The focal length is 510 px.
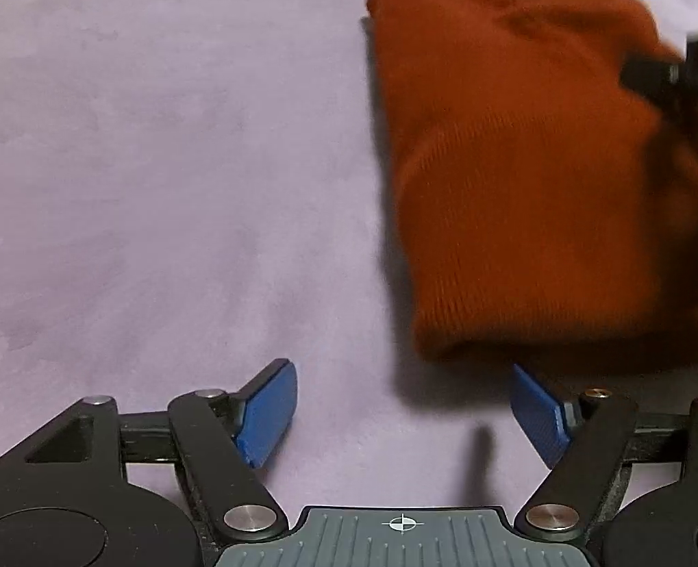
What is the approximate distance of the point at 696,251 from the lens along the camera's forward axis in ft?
0.501

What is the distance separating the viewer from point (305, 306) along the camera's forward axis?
0.193m

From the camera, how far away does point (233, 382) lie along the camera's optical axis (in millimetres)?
174

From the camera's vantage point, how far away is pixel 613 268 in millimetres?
152

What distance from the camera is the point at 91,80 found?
25.9cm

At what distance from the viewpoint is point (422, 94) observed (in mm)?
187

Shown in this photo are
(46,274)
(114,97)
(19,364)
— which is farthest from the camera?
(114,97)

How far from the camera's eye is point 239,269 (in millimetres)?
200

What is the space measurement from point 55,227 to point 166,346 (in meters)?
0.084

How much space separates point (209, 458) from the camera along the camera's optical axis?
0.261 ft

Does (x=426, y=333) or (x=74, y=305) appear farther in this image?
(x=74, y=305)

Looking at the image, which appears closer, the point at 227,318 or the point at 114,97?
the point at 227,318

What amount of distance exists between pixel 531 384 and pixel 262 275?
0.385 ft

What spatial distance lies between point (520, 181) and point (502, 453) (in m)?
0.095

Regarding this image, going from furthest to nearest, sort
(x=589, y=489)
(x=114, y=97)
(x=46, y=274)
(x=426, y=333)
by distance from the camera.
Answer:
(x=114, y=97)
(x=46, y=274)
(x=426, y=333)
(x=589, y=489)

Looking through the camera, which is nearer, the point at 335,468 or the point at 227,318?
the point at 335,468

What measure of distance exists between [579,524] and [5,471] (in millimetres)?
88

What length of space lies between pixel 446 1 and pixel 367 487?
0.754ft

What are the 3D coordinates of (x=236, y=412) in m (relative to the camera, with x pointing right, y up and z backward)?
(-0.024, -0.028, -0.105)

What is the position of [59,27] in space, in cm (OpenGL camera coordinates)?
(-21.6, 17.8, -29.1)

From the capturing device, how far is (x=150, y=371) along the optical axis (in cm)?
17.3

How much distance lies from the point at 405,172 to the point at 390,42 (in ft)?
0.280

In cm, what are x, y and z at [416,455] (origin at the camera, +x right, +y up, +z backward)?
(2.2, -5.9, -16.5)
